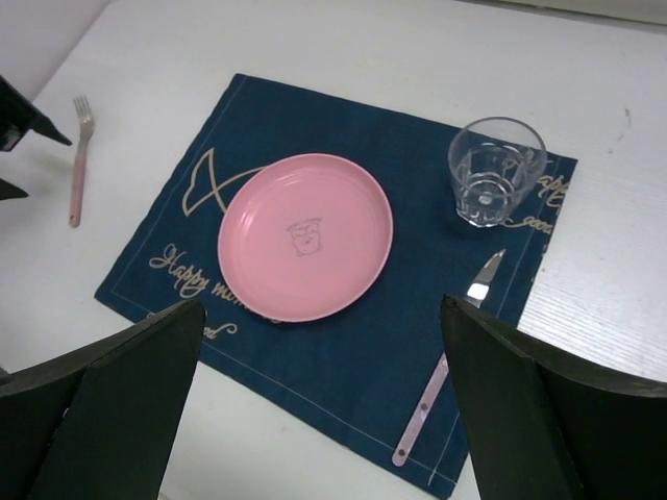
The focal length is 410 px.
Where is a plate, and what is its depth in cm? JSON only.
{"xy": [305, 235], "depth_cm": 47.4}
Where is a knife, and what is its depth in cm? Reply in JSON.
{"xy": [422, 409], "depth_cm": 38.6}
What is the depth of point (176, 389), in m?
0.124
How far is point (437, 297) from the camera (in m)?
0.420
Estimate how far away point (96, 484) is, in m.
0.084
